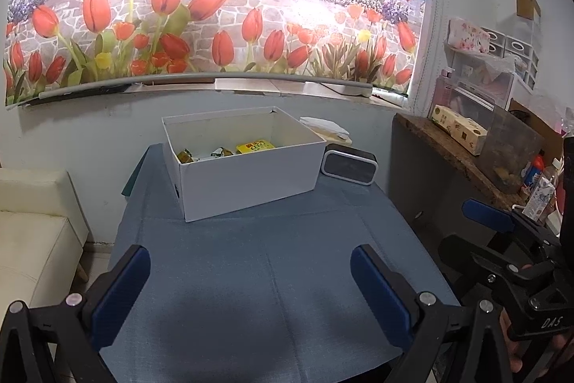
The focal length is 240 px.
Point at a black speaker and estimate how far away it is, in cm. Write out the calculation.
Position in the image: (350, 165)
Edge pixels: (345, 180), (354, 147)
Span in pixels = √((354 - 345)² + (180 - 147)²) = 34 px
True span ≈ 8.2 cm
Distance from the camera = focal length · true span / span in pixels = 240 · 8.2 / 34 = 57.9 cm
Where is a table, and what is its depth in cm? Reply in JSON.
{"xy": [257, 298], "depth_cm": 30.6}
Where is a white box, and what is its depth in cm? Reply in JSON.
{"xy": [245, 175], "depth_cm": 41.1}
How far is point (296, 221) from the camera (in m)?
0.443
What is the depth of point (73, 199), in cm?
75.3
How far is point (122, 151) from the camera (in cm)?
71.7
